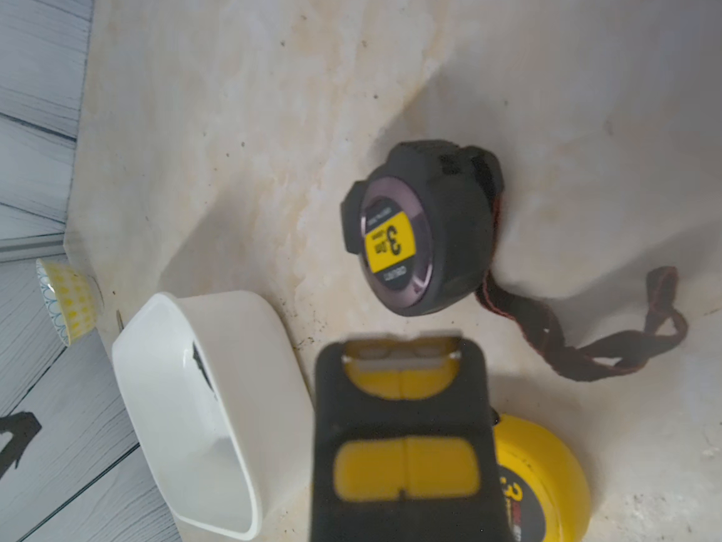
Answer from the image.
Q: Could you work out the distance between the black-and-yellow tape measure at <433, 232> and the surface at <42, 510>, in inches? Round it.
A: 32 in
Q: Say how far the surface at <543, 436> is from the surface at <302, 318>. Measure in inches. Round it.
A: 7 in
Q: Along the viewing direction, how far away is the black-and-yellow tape measure at <433, 232>, in inches? Round it.
A: 6 in
Q: For my depth test, please say which of the surface at <284, 447> and the surface at <509, 137> is the farther object.
A: The surface at <284, 447>
Q: Which has the lower depth value, the surface at <302, 318> or the surface at <156, 57>?
A: The surface at <302, 318>
Q: distance camera the surface at <543, 436>
Measure in inches. Round it.
A: 6 in
Q: Using depth, how far is the surface at <509, 137> from the surface at <284, 447>, in inches? Round it.
A: 8 in
